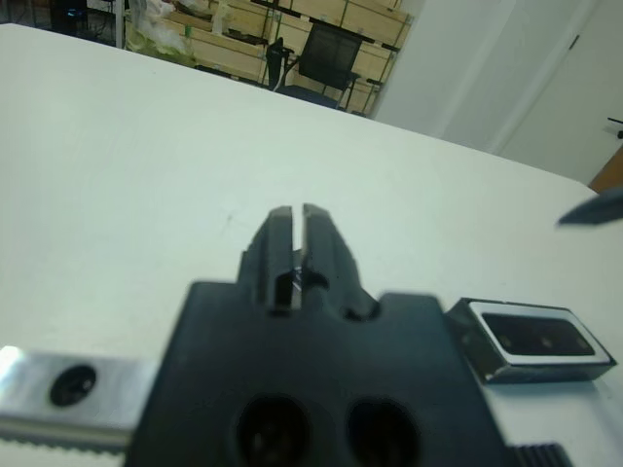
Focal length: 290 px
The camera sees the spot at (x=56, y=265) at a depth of 17 cm.
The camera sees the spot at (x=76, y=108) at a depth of 39 cm.
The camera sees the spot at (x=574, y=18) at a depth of 201 cm.
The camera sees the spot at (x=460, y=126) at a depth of 257 cm.
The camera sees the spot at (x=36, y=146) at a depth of 28 cm.
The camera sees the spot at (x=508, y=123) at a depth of 246 cm.
